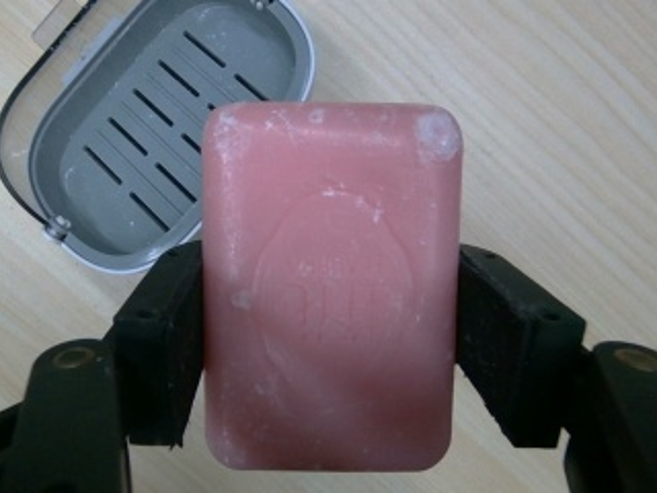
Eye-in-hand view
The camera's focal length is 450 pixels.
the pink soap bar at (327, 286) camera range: 0.083 m
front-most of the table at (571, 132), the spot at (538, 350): The spot at (538, 350)
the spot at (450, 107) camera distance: 0.227 m
